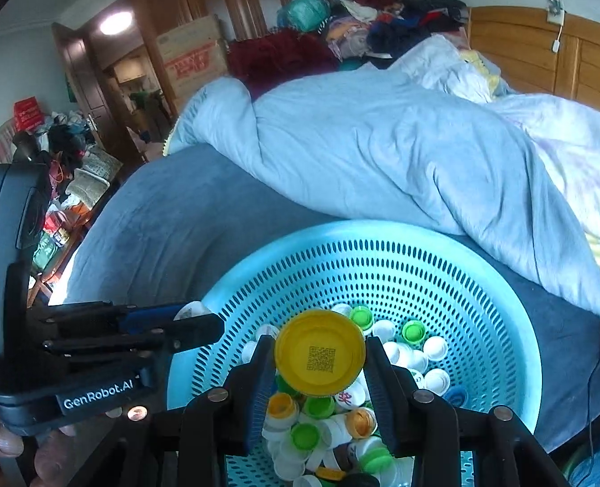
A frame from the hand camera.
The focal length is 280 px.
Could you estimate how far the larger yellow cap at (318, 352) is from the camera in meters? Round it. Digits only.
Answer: 0.11
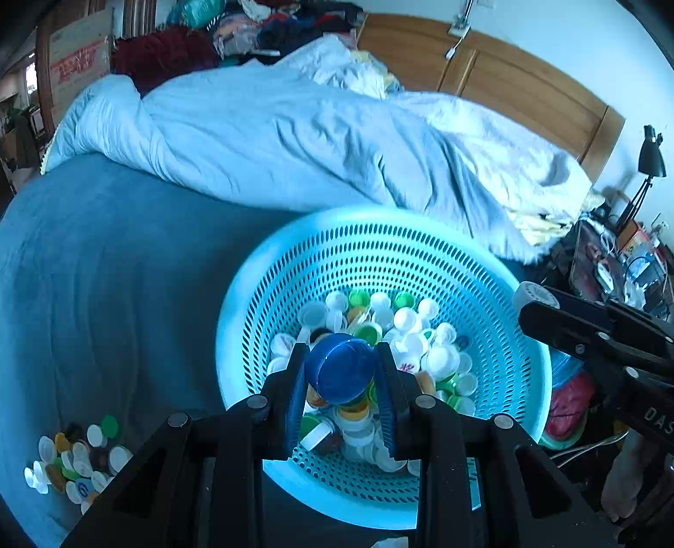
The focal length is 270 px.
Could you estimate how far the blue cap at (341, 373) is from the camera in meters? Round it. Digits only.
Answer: 0.11
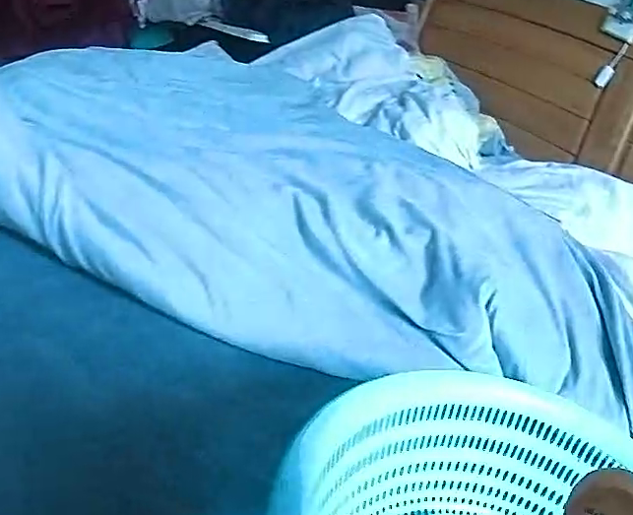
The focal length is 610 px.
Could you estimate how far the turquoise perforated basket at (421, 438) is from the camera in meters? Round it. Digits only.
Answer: 0.43
